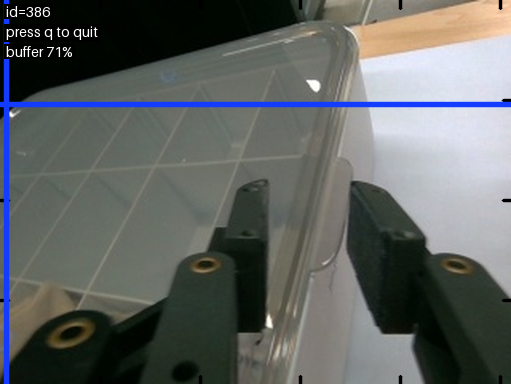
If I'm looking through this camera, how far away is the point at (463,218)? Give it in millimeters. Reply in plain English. The distance from the camera to the point at (463,218) comes out to 170mm.
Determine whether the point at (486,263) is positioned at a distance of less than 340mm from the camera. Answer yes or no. yes
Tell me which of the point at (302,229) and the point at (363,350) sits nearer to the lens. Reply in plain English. In this photo, of the point at (302,229) and the point at (363,350), the one closer to the camera is the point at (302,229).
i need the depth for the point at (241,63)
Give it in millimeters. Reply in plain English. From the look of it, the point at (241,63) is 207mm from the camera.
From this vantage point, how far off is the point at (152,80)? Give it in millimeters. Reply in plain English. The distance from the camera to the point at (152,80) is 254mm.
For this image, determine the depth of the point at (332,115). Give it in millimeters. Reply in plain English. Seen from the camera, the point at (332,115) lies at a depth of 125mm.
